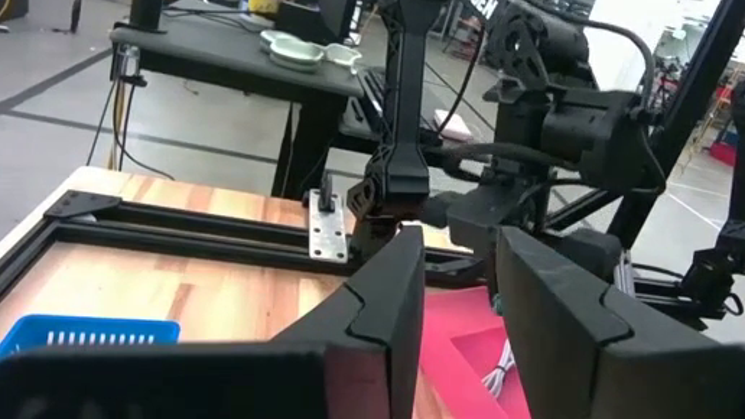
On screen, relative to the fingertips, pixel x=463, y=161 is higher.
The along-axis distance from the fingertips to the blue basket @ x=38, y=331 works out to 20.4 centimetres.
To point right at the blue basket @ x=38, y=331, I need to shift 31.6 centimetres to the left and 19.6 centimetres down.
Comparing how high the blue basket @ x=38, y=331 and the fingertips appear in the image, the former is lower.
